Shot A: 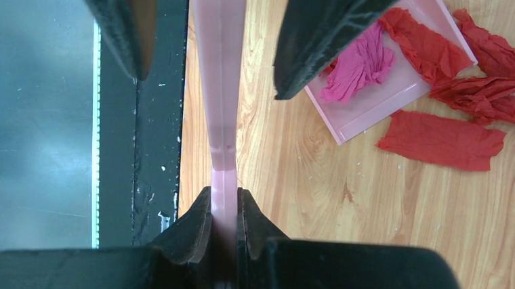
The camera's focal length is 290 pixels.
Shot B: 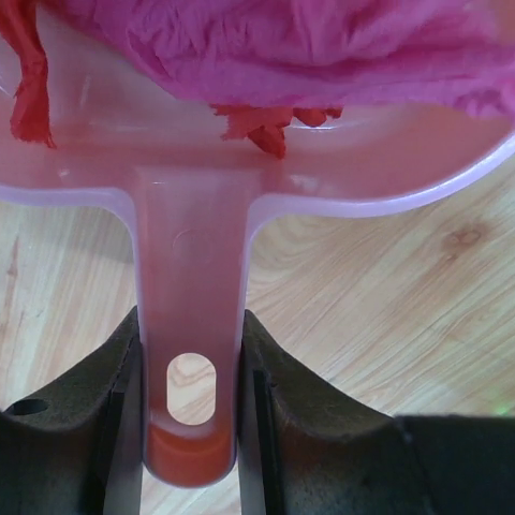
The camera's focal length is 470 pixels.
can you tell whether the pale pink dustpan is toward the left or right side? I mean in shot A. right
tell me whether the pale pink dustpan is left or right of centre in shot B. left
